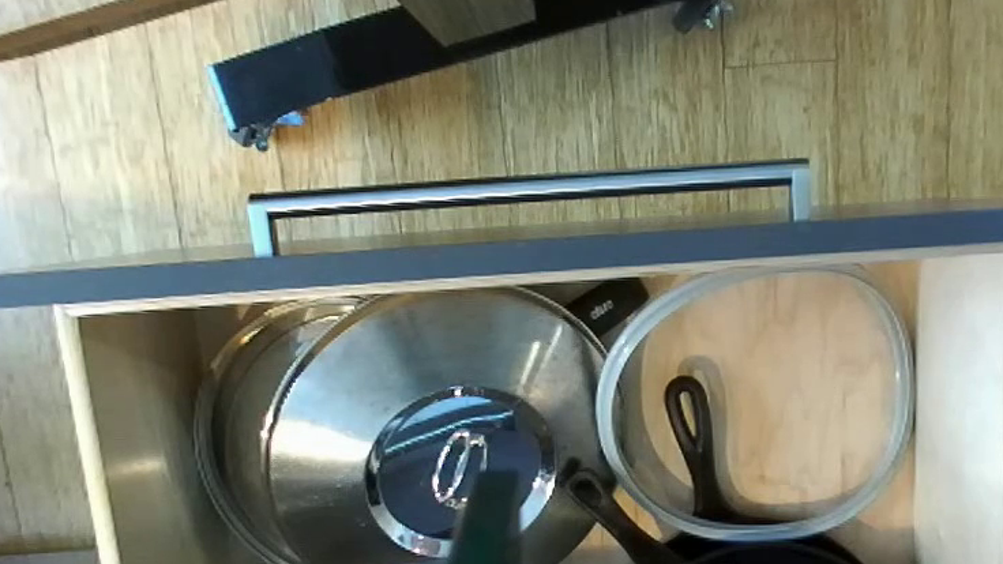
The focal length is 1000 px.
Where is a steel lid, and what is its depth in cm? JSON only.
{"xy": [439, 393], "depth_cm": 75.6}
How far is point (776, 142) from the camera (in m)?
1.220
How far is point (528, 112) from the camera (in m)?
1.212
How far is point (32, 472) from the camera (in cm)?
131.6
